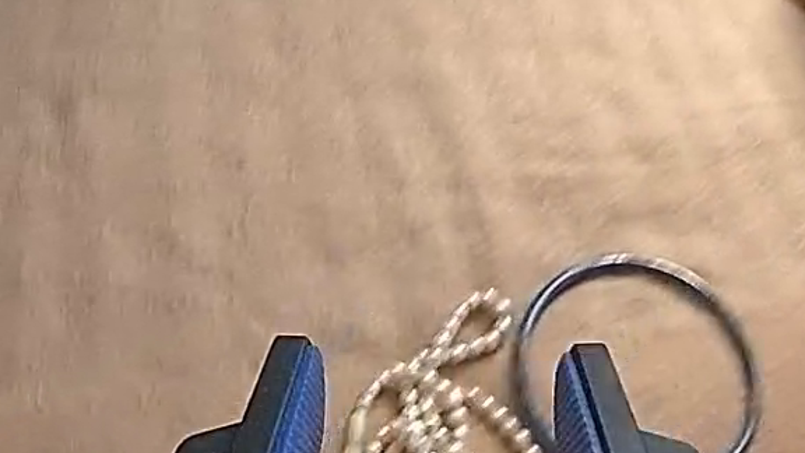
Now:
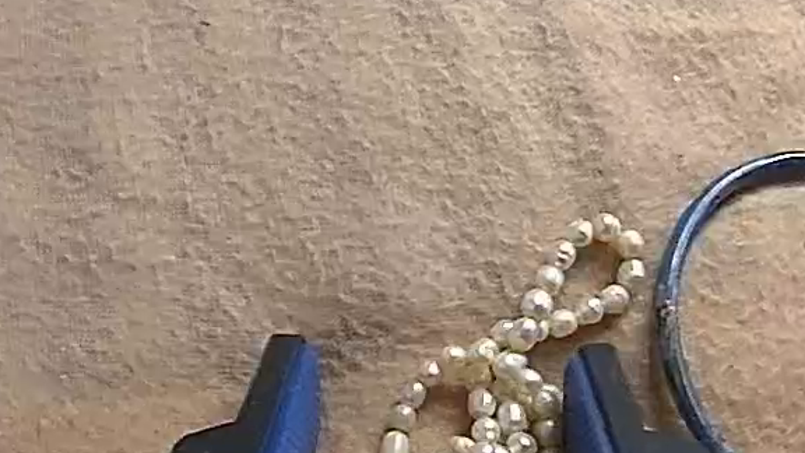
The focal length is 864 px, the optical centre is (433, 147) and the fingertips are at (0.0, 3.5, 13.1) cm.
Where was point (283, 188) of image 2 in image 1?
[290, 264]
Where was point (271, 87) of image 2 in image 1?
[284, 202]
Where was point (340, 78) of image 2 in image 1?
[326, 198]
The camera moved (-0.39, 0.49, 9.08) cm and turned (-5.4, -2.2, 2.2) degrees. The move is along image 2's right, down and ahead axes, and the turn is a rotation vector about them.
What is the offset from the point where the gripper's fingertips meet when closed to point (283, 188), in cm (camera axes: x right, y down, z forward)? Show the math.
In image 1: (290, 264)
Lens distortion: small
With the camera's turn undone = (290, 264) rotated by (5.4, 2.2, -2.2) degrees = (328, 186)
Disparity in x = 328 - 283 = 45 px
Pixels from centre = 328 - 433 = -105 px
Depth = (focal length * move right - pixels from centre * move ahead) / disparity = (864 * (-0.39) - (-105) * 9.08) / 45 = (-336.96 - (-953.4)) / 45 = 616.44 / 45 = 13.7 cm
Right of the camera = (x - centre x) * depth / focal length = (283 - 433) * 13.7 / 864 = -2.4 cm
Down from the camera = (y - centre y) * depth / focal length = (188 - 147) * 13.7 / 864 = 0.7 cm
From the fingertips = (right, down, depth) - fingertips = (-2.4, 0.7, 13.7) - (0.0, 3.5, 13.1) = (-2.4, -2.8, 0.6) cm
Between the fingers? no
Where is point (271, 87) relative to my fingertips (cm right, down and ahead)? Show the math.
In image 1: (284, 202)
Lens distortion: small
With the camera's turn undone = (284, 202) rotated by (5.4, 2.2, -2.2) degrees = (319, 125)
Disparity in x = 319 - 271 = 48 px
Pixels from centre = 319 - 433 = -114 px
Depth = (focal length * move right - pixels from centre * move ahead) / disparity = (864 * (-0.39) - (-114) * 9.08) / 48 = (-336.96 - (-1035.12)) / 48 = 698.16 / 48 = 14.5 cm
Right of the camera = (x - centre x) * depth / focal length = (271 - 433) * 14.5 / 864 = -2.7 cm
Down from the camera = (y - centre y) * depth / focal length = (87 - 147) * 14.5 / 864 = -1.0 cm
From the fingertips = (right, down, depth) - fingertips = (-2.7, -1.0, 14.5) - (0.0, 3.5, 13.1) = (-2.7, -4.5, 1.4) cm
Between the fingers? no
